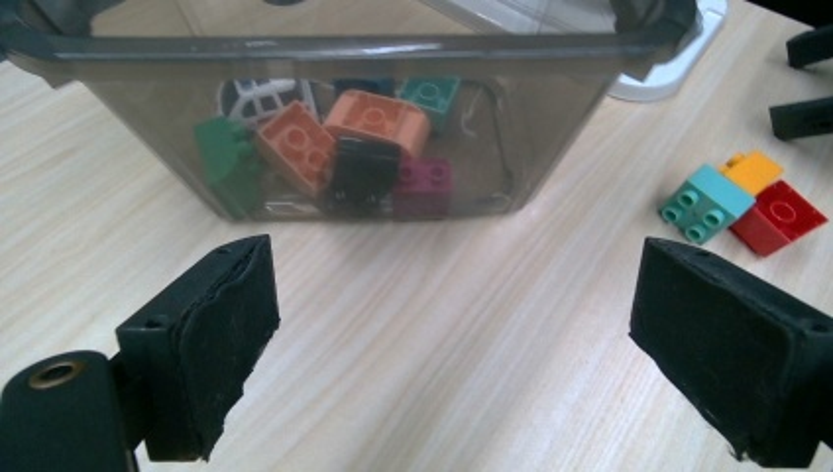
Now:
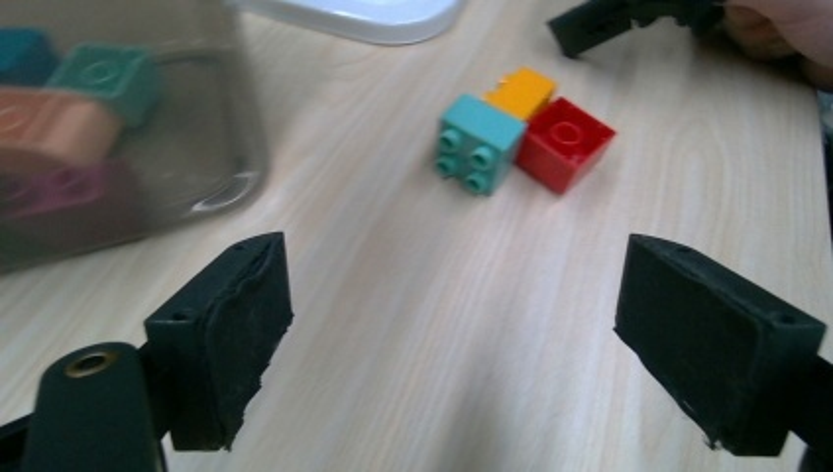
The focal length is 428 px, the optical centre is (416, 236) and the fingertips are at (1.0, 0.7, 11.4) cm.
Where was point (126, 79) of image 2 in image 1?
[449, 100]
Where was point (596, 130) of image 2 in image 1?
[810, 215]
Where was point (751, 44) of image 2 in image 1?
out of view
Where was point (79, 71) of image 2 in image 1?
[415, 89]
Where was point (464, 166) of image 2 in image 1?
[690, 218]
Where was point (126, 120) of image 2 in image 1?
[436, 129]
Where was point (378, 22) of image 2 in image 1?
[621, 81]
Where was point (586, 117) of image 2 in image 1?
[803, 202]
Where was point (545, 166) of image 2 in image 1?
[754, 232]
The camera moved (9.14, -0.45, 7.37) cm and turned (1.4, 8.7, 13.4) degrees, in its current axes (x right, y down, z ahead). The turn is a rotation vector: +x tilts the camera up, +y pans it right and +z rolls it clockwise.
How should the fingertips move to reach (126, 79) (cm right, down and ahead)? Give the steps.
Match in image 1: (449, 100)
Lens distortion: small
With the camera's turn undone = (449, 100) rotated by (-1.4, -8.7, -13.4) degrees = (353, 114)
Parallax in x = 353 - 126 = 227 px
Pixels from centre = 353 - 416 = -63 px
Depth = (focal length * move right - pixels from centre * move ahead) / parallax = (428 * 9.14 - (-63) * 7.37) / 227 = (3911.92 - (-464.31)) / 227 = 4376.23 / 227 = 19.3 cm
Right of the camera = (x - centre x) * depth / focal length = (126 - 416) * 19.3 / 428 = -13.1 cm
Down from the camera = (y - centre y) * depth / focal length = (79 - 236) * 19.3 / 428 = -7.1 cm
From the fingertips = (right, down, depth) - fingertips = (-13.1, -7.1, 19.3) - (1.0, 0.7, 11.4) = (-14.1, -7.8, 7.9) cm
Between the fingers? no
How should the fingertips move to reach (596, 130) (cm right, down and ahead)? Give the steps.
Match in image 1: (810, 215)
Lens distortion: small
With the camera's turn undone = (810, 215) rotated by (-1.4, -8.7, -13.4) degrees = (691, 154)
Parallax in x = 691 - 596 = 95 px
Pixels from centre = 691 - 416 = 275 px
Depth = (focal length * move right - pixels from centre * move ahead) / parallax = (428 * 9.14 - 275 * 7.37) / 95 = (3911.92 - 2026.75) / 95 = 1885.17 / 95 = 19.8 cm
Right of the camera = (x - centre x) * depth / focal length = (596 - 416) * 19.8 / 428 = 8.3 cm
Down from the camera = (y - centre y) * depth / focal length = (130 - 236) * 19.8 / 428 = -4.9 cm
From the fingertips = (right, down, depth) - fingertips = (8.3, -4.9, 19.8) - (1.0, 0.7, 11.4) = (7.3, -5.6, 8.4) cm
Between the fingers? no
